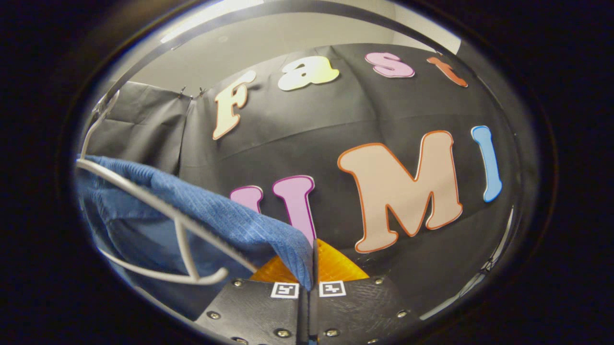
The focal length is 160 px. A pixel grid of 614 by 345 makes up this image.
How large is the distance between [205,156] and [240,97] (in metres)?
0.309

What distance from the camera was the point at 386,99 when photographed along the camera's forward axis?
36.2 centimetres

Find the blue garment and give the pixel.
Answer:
(230,223)

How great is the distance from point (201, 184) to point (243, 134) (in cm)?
27.9

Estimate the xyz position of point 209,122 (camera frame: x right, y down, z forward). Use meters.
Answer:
(-0.443, -0.270, 0.540)

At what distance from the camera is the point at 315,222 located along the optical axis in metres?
0.365

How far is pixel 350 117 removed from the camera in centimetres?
37.6

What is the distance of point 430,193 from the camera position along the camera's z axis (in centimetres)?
29.1

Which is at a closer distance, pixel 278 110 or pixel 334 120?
pixel 334 120

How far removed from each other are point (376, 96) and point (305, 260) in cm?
49.0

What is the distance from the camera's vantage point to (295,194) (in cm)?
38.1

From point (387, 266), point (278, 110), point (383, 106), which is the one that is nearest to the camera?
point (387, 266)

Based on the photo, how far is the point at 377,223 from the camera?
324 millimetres

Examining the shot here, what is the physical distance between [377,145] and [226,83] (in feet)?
2.702

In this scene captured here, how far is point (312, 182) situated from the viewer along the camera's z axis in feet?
1.217

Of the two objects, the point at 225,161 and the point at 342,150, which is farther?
the point at 225,161

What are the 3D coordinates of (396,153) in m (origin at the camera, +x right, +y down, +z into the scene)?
(0.213, -0.064, 0.325)

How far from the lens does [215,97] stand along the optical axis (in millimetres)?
581
